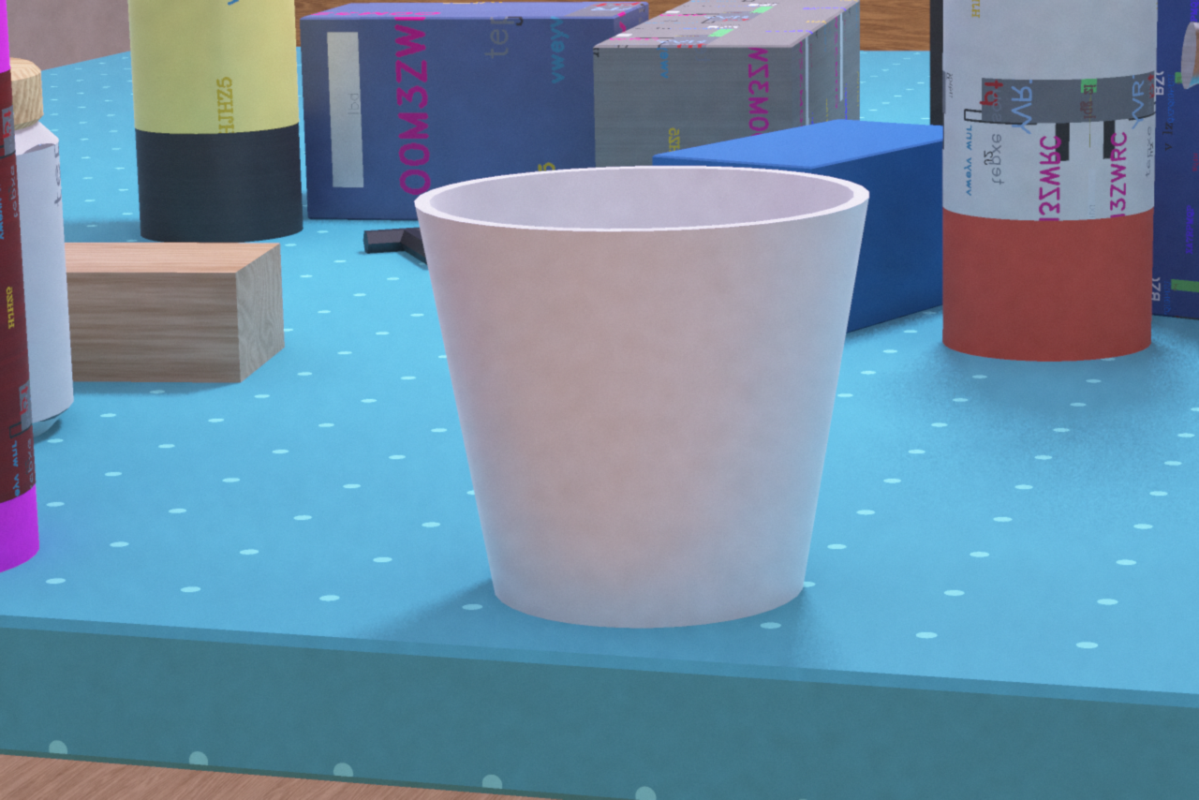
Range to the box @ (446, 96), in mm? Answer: 1121 mm
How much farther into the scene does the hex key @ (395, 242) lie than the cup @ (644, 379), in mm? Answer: 483 mm
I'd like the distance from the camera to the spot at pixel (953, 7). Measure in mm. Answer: 847 mm
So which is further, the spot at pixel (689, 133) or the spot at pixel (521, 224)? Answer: The spot at pixel (689, 133)
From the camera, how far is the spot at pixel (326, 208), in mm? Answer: 1139 mm
